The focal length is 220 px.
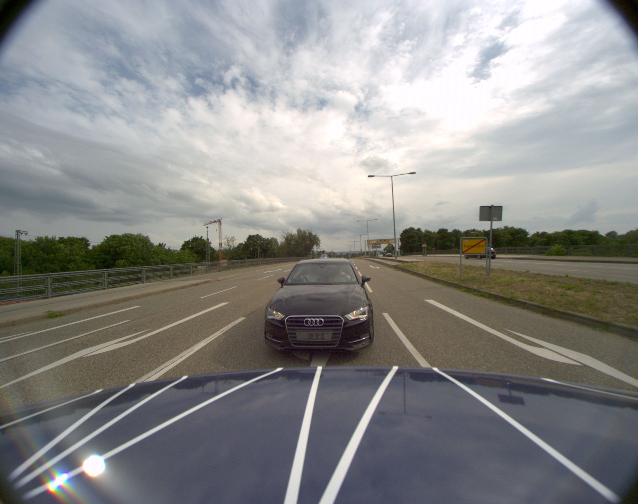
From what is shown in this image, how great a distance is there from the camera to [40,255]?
57.3 metres

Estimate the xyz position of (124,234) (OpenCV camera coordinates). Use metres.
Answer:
(-57.95, -6.00, 66.29)

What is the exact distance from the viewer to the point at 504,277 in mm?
9122

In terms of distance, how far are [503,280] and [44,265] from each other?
91584 millimetres

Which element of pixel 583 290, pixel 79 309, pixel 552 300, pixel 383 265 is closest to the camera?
pixel 552 300

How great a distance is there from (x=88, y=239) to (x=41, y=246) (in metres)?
11.2

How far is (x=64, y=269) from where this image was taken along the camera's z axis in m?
60.0

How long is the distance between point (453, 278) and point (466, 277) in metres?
0.54

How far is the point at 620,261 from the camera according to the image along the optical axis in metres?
16.1

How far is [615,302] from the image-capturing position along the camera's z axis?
201 inches

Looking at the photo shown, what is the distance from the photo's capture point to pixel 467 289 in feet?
26.7

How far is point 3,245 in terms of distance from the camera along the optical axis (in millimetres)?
63456

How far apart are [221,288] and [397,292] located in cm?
903

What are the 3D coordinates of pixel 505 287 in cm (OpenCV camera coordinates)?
(625, 113, 756)

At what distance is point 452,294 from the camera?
8062 mm

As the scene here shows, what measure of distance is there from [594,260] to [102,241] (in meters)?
115

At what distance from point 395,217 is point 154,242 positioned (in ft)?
255

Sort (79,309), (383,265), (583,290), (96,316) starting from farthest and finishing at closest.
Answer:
(383,265) → (79,309) → (96,316) → (583,290)

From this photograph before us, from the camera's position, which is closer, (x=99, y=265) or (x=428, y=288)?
(x=428, y=288)

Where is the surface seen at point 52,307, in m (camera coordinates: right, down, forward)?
(-9.82, 1.95, 8.21)

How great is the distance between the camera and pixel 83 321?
265 inches

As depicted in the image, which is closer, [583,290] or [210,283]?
[583,290]

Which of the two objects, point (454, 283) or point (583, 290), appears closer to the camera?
point (583, 290)
